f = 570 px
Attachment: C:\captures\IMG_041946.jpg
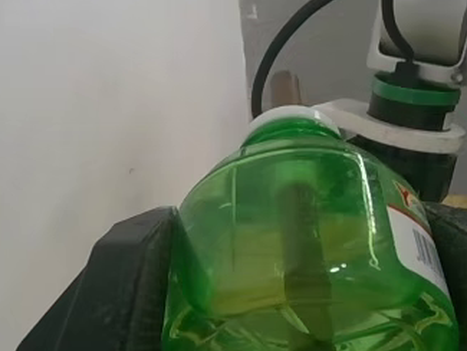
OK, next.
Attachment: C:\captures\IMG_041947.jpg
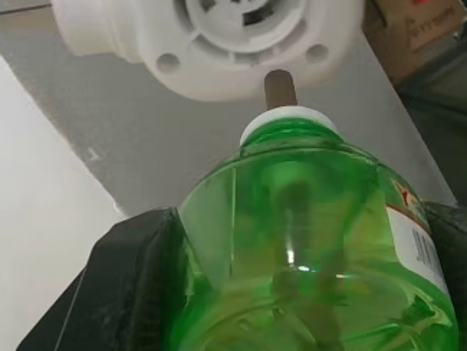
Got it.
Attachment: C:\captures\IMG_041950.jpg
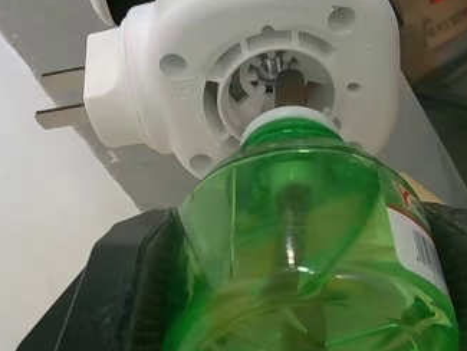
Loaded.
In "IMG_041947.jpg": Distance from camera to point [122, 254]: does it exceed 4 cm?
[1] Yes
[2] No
1
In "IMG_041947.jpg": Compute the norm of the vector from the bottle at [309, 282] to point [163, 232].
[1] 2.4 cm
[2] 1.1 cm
1
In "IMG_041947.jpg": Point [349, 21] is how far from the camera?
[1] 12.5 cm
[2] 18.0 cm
1
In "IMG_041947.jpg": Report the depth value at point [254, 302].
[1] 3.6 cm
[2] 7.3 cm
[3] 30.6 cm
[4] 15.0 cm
2
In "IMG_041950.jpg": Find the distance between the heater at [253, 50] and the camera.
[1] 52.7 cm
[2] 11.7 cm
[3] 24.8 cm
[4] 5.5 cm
2
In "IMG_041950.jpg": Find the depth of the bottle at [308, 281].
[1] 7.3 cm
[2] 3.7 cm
1
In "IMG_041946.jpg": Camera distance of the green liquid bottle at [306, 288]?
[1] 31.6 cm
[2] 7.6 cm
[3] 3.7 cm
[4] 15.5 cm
2
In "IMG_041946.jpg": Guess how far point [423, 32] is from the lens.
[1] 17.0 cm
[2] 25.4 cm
2
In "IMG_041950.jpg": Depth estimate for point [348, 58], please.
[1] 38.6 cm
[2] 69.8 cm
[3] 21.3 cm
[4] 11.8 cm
4
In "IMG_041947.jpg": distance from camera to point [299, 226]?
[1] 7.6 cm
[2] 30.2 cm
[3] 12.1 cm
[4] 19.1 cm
1
